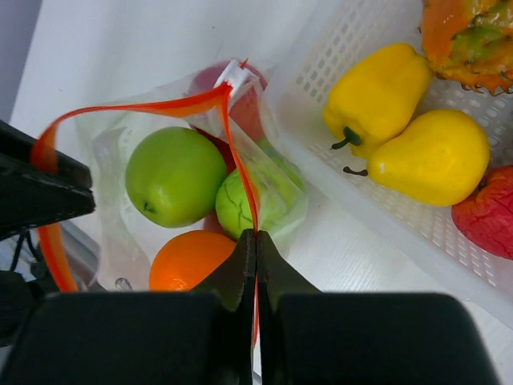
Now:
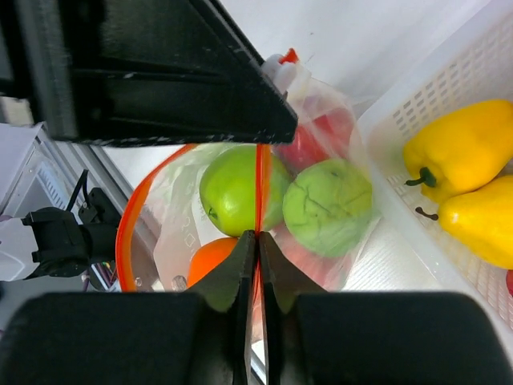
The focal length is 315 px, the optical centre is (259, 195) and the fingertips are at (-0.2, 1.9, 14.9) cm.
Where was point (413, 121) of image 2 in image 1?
[322, 84]
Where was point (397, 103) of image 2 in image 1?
[296, 69]
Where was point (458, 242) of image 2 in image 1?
[397, 193]
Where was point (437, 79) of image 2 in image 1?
[328, 37]
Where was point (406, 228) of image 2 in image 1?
[338, 191]
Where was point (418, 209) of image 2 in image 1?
[345, 169]
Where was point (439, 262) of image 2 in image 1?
[378, 218]
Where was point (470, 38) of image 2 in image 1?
out of view
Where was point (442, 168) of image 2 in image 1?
[360, 122]
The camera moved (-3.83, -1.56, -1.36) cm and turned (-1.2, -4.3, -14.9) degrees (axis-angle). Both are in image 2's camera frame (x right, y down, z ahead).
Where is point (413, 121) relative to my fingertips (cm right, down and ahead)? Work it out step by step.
In image 1: (322, 84)
Lens distortion: small
Corrected for the turn = (322, 84) rotated by (1.2, 4.3, 14.9) degrees = (376, 98)
Shift in x = 376 − 413 = -37 px
Pixels from centre = 376 − 259 = 117 px
Depth = (focal length × move right − pixels from centre × move ahead) ÷ shift = (315 × (-3.83) − 117 × (-1.36)) ÷ (-37) = (-1206.45 − (-159.12)) ÷ (-37) = -1047.33 ÷ (-37) = 28.3 cm
Right of the camera ≈ 14.0 cm
Down from the camera ≈ -6.8 cm
From the fingertips = (right, down, depth) − fingertips = (14.0, -6.8, 28.3) − (-0.2, 1.9, 14.9) = (14.2, -8.7, 13.4) cm
If I closed now, would that point be between the fingertips? no
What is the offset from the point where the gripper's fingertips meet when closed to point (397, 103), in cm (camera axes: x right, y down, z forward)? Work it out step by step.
In image 1: (296, 69)
Lens distortion: small
Corrected for the turn = (296, 69) rotated by (1.2, 4.3, 14.9) degrees = (353, 77)
Shift in x = 353 − 397 = -44 px
Pixels from centre = 353 − 259 = 94 px
Depth = (focal length × move right − pixels from centre × move ahead) ÷ shift = (315 × (-3.83) − 94 × (-1.36)) ÷ (-44) = (-1206.45 − (-127.84)) ÷ (-44) = -1078.61 ÷ (-44) = 24.5 cm
Right of the camera ≈ 10.9 cm
Down from the camera ≈ -7.3 cm
From the fingertips = (right, down, depth) − fingertips = (10.9, -7.3, 24.5) − (-0.2, 1.9, 14.9) = (11.1, -9.2, 9.6) cm
If I closed now, would that point be between the fingertips? no
